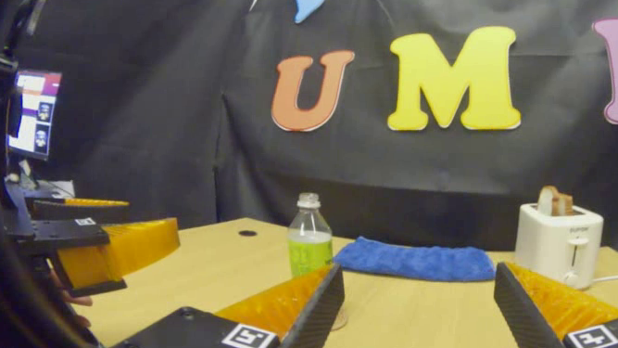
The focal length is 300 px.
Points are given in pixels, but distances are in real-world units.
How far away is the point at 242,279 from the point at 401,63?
739 millimetres

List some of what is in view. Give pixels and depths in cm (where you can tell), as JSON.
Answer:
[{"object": "water bottle", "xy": [309, 248]}, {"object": "blue cloth", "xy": [415, 259], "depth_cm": 60.7}, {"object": "table", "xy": [438, 344], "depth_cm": 31.4}]

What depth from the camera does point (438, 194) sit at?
671 mm

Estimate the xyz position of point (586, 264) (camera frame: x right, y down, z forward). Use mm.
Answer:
(421, 198, 301)

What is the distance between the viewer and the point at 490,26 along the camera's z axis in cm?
56.6

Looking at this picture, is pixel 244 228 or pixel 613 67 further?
pixel 244 228

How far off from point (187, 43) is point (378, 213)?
1.065 meters

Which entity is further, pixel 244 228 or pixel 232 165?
pixel 232 165

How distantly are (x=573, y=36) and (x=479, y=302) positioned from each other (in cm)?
71.2

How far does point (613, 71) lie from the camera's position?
13.22 inches

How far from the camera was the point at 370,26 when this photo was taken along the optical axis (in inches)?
32.72

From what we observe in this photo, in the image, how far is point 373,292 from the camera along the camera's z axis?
50.2 centimetres

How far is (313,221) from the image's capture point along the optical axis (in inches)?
15.12

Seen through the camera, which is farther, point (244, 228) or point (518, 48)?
point (244, 228)

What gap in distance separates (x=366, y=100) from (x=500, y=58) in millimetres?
399

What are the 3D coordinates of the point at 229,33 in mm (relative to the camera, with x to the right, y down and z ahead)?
(-427, -684, 1202)

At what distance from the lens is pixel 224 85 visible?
3.939ft

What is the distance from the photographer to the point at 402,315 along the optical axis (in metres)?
0.407
